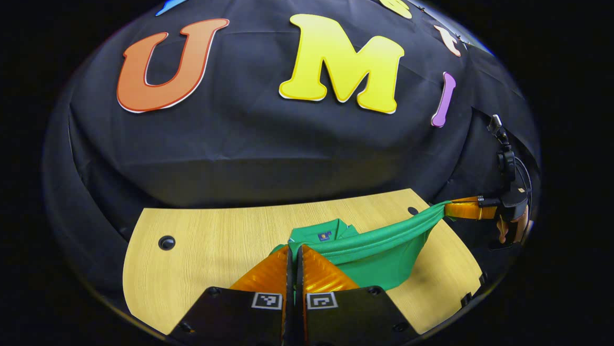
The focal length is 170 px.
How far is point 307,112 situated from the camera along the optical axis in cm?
37.2

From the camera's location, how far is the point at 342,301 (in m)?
0.06

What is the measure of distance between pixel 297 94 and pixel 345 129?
16.2 cm

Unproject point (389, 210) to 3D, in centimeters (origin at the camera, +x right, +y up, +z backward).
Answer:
(29.0, -14.4, -52.2)

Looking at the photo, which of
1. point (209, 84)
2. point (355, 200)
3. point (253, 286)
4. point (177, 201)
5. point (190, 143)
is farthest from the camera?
point (355, 200)

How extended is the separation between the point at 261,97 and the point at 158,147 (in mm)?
290

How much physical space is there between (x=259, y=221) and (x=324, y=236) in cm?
18.0

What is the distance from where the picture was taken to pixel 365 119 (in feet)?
1.39

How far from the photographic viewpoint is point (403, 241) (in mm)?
190

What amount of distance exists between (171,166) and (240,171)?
194mm

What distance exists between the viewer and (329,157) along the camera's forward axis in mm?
460

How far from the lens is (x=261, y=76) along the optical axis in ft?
0.98

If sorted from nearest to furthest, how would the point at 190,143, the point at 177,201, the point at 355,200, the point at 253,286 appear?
the point at 253,286 < the point at 190,143 < the point at 177,201 < the point at 355,200

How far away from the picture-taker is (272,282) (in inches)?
3.17

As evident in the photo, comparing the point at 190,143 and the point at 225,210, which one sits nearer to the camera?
the point at 190,143

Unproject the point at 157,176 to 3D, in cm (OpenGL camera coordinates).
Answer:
(-40.6, -0.6, -32.4)

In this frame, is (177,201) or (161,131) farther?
(177,201)

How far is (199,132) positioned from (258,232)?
314 mm

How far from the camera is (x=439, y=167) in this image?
2.218ft

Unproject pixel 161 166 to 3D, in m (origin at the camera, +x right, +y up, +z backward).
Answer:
(-0.374, 0.024, -0.317)

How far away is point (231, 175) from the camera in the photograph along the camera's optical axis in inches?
15.86

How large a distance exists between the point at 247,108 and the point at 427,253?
654 millimetres
